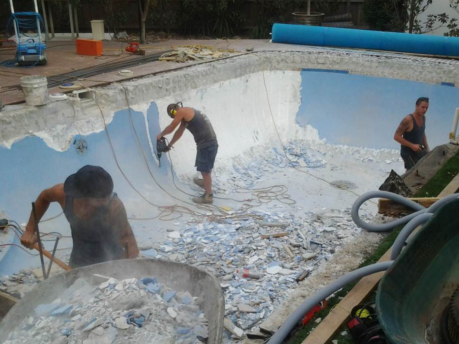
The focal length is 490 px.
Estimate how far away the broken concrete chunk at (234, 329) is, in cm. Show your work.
Endpoints: (223, 321), (244, 337)
Real span ≈ 25.8 cm
Span in the image = √((244 - 223)² + (337 - 321)²) = 26 px
Distance from the camera = focal length × real span / span in the image = 490 × 25.8 / 26 = 486.2 cm
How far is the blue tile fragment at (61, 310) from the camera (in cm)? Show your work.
Endpoints: (52, 311), (72, 309)
Real span ≈ 12.9 cm
Span in the image = √((72 - 52)² + (311 - 309)²) = 20 px
Distance from the camera = focal length × real span / span in the image = 490 × 12.9 / 20 = 316.1 cm
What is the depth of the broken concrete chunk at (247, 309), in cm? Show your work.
Endpoints: (237, 307), (256, 309)
Real span ≈ 21.7 cm
Span in the image = √((256 - 237)² + (309 - 307)²) = 19 px
Distance from the camera = focal length × real span / span in the image = 490 × 21.7 / 19 = 559.6 cm
